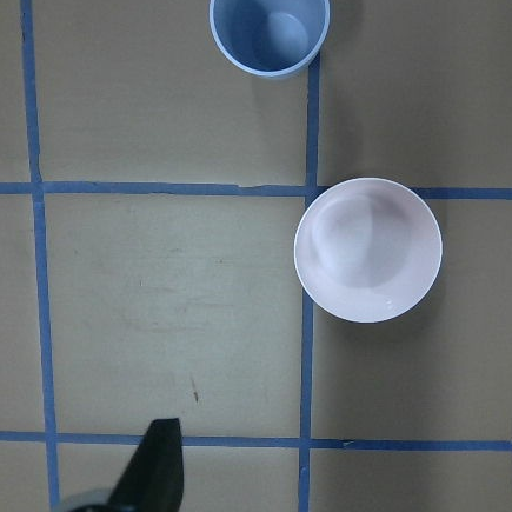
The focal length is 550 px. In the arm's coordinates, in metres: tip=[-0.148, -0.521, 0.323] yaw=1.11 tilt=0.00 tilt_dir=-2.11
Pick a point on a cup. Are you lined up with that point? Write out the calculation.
Cup: pixel (268, 0)
Where the gripper would land: (319, 255)
Error right in the image ≈ -0.037 m
Error up in the image ≈ 0.207 m
Image right, in the arm's axes = (cos(yaw), sin(yaw)) = (cos(1.11), sin(1.11)) = (0.445, 0.896)
Image up, in the arm's axes = (-sin(yaw), cos(yaw)) = (-0.896, 0.445)
Move = error right × image right + error up × image up = -0.037 × (0.445, 0.896) + 0.207 × (-0.896, 0.445) = (-0.202, 0.059) m
New position = tip + move = (-0.148, -0.521) + (-0.202, 0.059) = (-0.350, -0.462) m
Distance to move = √((-0.202)² + 0.059²) = 0.210 m
Lined up (within 0.02 m)? 0.210 ≥ 0.02, so no
